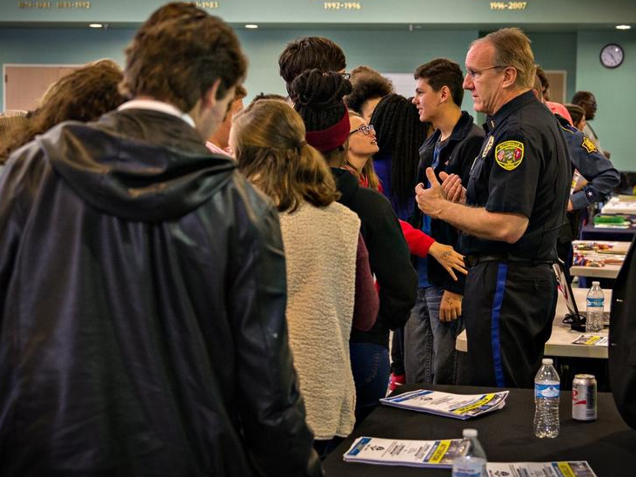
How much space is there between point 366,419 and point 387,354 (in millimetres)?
260

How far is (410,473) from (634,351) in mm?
715

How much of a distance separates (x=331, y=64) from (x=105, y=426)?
2.20m

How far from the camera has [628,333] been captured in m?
2.40

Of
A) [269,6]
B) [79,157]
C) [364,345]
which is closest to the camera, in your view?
[79,157]

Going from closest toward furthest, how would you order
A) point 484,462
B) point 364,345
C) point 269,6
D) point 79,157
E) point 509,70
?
1. point 79,157
2. point 484,462
3. point 364,345
4. point 509,70
5. point 269,6

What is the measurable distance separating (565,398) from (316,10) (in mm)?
8657

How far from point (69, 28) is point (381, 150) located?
9.15m

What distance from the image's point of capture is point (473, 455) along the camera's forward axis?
1953 mm

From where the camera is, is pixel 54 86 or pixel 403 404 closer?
pixel 54 86

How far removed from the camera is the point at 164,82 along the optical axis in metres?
1.53

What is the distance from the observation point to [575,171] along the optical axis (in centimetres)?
603

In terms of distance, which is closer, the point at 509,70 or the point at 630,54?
the point at 509,70

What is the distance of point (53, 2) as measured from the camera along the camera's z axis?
36.7ft

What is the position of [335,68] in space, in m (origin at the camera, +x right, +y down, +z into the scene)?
(0.06, -0.62, 3.45)

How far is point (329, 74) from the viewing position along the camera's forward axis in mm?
2669

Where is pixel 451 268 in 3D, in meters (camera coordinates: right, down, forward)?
(0.51, 0.11, 3.64)

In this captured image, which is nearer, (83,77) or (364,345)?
(83,77)

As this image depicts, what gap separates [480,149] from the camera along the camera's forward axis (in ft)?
12.1

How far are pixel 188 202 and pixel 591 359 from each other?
9.12 feet

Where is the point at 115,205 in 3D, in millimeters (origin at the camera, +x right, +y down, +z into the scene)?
(-306, -49, 1452)

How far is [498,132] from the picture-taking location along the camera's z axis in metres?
3.24

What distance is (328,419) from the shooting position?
2210 millimetres
